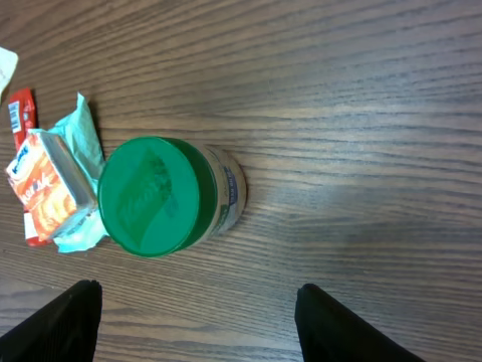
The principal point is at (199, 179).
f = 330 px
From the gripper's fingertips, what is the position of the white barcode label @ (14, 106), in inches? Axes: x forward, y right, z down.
9.3, -7.5, -4.3
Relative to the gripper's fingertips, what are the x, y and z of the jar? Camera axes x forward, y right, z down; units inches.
2.9, -0.5, -1.2
